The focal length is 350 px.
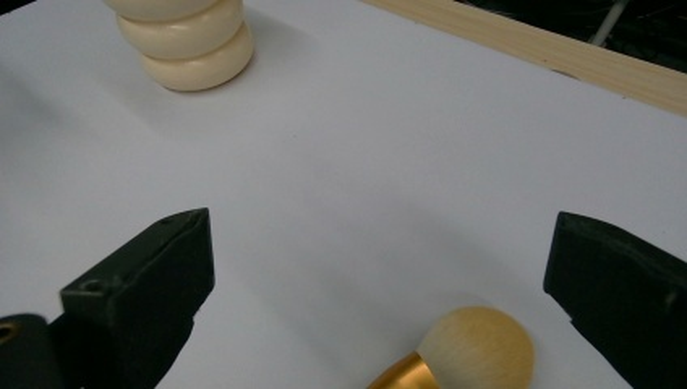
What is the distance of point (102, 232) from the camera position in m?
0.242

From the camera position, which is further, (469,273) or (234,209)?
(234,209)

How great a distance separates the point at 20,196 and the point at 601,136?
439 mm

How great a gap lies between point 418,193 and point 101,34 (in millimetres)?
387

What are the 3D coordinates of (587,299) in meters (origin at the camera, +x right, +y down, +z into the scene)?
(0.051, 0.022, 0.073)

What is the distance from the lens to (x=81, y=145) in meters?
0.290

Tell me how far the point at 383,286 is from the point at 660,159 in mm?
219

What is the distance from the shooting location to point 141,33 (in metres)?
0.268

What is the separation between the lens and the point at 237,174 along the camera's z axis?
0.263 meters

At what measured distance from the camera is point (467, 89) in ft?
0.985

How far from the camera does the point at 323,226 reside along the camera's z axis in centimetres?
23.4

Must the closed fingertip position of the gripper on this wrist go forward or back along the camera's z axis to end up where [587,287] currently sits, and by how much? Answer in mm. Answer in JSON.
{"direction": "back", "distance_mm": 40}

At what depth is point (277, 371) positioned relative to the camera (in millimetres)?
187

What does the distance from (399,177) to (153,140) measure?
0.664 feet

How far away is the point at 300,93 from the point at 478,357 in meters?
0.243

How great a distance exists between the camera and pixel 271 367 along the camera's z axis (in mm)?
188

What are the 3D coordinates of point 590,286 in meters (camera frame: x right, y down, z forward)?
(0.051, 0.019, 0.071)

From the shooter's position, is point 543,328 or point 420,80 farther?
point 420,80

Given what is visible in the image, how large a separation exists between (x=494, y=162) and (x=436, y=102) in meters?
0.073

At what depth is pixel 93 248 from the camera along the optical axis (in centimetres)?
23.5

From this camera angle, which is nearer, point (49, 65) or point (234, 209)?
point (234, 209)

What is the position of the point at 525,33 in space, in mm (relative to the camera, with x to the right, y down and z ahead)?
(197, -173, 376)

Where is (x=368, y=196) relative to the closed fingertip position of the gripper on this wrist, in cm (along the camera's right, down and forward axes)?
(0.9, -0.5, 13.3)

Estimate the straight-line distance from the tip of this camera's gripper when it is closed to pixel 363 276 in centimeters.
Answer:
11.0

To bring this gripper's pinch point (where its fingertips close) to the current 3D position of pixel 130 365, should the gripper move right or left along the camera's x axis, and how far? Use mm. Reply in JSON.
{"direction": "left", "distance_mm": 43}

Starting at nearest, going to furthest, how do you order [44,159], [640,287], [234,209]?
1. [640,287]
2. [234,209]
3. [44,159]

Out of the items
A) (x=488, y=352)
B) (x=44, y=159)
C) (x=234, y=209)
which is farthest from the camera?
(x=44, y=159)
